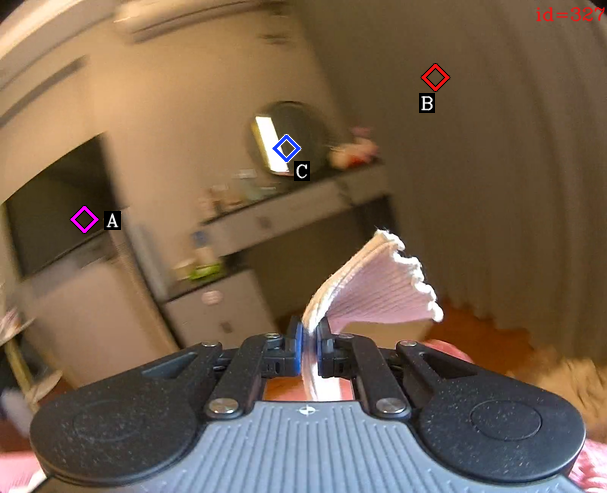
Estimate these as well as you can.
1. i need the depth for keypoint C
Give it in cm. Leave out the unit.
148.5
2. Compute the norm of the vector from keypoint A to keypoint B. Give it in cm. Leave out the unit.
185.2
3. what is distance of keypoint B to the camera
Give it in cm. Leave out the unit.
76.1
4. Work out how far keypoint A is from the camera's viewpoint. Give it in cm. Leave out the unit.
125.8
